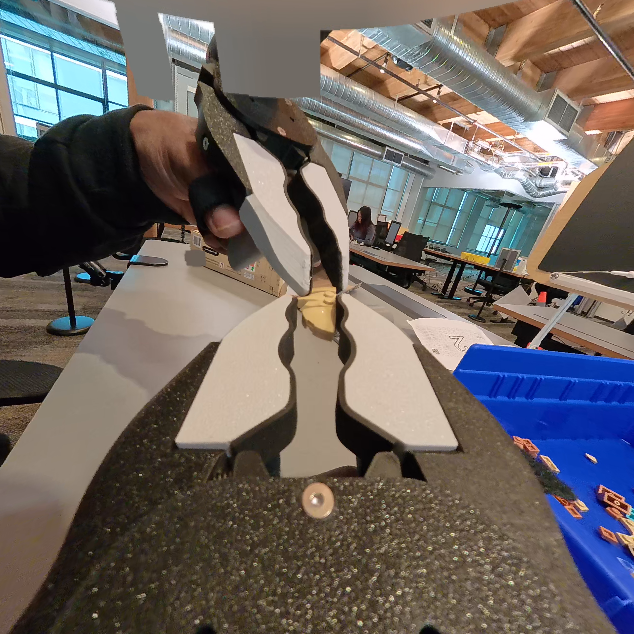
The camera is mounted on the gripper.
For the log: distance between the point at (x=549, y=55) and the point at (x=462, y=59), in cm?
approx. 190.1 centimeters

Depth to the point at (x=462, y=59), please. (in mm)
approx. 2646 millimeters

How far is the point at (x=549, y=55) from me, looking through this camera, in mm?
approx. 3419 millimeters

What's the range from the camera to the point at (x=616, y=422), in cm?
approx. 30.8 centimeters

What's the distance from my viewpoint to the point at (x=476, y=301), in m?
approx. 4.799 meters

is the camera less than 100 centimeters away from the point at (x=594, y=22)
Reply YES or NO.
NO

